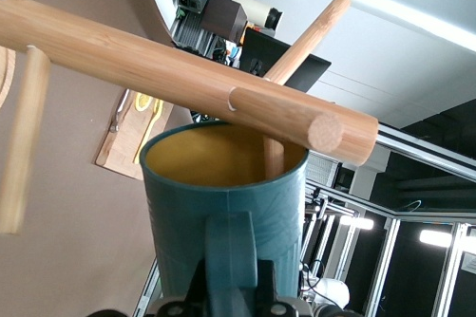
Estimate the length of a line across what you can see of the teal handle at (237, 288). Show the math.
True size: about 1.7 cm
Opposite edges: (208, 290), (255, 287)
Apparent size = sqrt((255 - 208)^2 + (290 - 287)^2) = 47 px
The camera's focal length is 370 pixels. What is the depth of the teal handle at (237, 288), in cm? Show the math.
Distance = focal length * true size / apparent size = 370 * 1.7 / 47 = 13.4 cm
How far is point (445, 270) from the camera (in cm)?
144.6
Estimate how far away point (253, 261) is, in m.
0.129
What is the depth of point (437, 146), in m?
0.843
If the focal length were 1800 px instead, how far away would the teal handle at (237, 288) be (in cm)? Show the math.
Distance = focal length * true size / apparent size = 1800 * 1.7 / 47 = 65.1 cm
